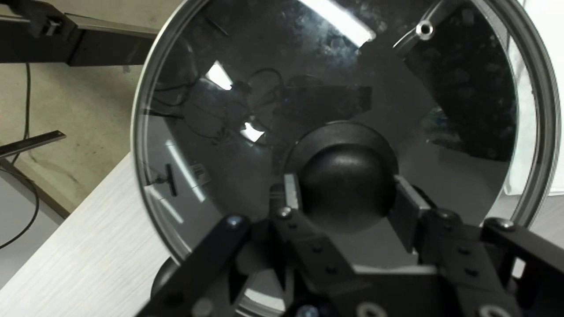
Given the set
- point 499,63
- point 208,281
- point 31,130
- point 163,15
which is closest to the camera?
point 208,281

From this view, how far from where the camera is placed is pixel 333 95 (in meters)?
0.183

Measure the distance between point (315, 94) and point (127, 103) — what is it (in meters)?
1.163

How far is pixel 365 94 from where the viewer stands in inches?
7.13

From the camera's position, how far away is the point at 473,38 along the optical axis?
0.559 feet

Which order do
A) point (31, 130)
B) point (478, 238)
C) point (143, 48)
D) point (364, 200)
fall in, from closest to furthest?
1. point (478, 238)
2. point (364, 200)
3. point (143, 48)
4. point (31, 130)

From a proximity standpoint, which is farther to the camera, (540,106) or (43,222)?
(43,222)

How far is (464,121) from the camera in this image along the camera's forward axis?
0.184 metres

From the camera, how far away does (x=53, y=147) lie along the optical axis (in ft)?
4.042

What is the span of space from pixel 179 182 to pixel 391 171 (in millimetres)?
128

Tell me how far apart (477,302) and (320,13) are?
15.0cm

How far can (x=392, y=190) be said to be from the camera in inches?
6.02

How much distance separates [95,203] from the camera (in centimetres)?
35.6

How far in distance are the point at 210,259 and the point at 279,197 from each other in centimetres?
5.5

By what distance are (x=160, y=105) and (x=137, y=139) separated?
2.6 centimetres

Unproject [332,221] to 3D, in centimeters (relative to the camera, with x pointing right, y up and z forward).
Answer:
(2.3, -2.9, 14.9)

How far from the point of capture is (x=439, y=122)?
0.184m

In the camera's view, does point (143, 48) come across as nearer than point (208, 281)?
No

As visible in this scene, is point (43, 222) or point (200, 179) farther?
point (43, 222)

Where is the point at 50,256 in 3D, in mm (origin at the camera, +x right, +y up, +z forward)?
(-269, -112, 375)

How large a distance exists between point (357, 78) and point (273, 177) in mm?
75

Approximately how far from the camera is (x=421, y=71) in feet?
0.579

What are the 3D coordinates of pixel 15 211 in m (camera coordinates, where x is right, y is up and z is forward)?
(-0.970, -0.188, 1.171)
